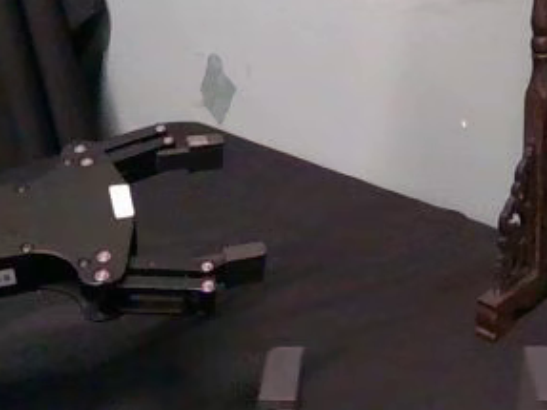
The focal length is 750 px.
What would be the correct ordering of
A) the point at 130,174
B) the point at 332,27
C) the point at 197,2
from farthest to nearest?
1. the point at 197,2
2. the point at 332,27
3. the point at 130,174

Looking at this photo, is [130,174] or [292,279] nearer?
[130,174]

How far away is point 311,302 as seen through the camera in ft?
1.598

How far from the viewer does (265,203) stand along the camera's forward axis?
2.046ft

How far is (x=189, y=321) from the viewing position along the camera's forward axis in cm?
48.7

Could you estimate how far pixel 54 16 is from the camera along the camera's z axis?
88.7 cm

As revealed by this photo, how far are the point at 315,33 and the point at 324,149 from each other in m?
0.106

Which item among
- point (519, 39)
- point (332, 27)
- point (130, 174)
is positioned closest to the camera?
point (130, 174)

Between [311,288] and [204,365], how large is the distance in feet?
0.300

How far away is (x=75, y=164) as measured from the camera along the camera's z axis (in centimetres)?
34.9

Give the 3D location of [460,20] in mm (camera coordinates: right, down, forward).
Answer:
(129, -129, 502)

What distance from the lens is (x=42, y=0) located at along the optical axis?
87.5cm

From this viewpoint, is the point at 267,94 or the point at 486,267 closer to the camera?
the point at 486,267

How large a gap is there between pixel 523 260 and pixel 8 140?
2.205ft

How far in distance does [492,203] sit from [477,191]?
0.016m

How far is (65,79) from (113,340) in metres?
0.512

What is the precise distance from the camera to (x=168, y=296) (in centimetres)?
31.9

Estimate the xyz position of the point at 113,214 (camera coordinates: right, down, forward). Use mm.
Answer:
(-66, 3, 330)

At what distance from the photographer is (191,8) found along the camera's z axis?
0.768 m

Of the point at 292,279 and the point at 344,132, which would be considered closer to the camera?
the point at 292,279

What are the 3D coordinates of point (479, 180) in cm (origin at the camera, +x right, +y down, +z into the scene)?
(15.1, -1.8, 53.8)

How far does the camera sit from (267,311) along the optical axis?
485mm

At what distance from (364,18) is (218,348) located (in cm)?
27.8
